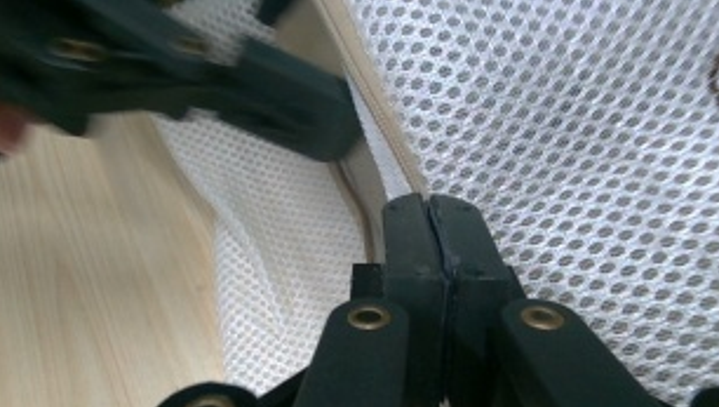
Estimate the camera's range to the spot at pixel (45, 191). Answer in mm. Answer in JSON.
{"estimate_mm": 272}

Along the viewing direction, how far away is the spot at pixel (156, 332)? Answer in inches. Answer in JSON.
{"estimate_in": 8.9}

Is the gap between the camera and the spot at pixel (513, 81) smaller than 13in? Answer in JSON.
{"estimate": true}

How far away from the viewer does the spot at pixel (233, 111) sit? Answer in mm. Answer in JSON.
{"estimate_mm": 143}

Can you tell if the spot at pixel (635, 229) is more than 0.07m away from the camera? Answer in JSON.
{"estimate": true}

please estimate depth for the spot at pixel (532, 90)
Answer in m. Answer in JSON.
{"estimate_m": 0.171}

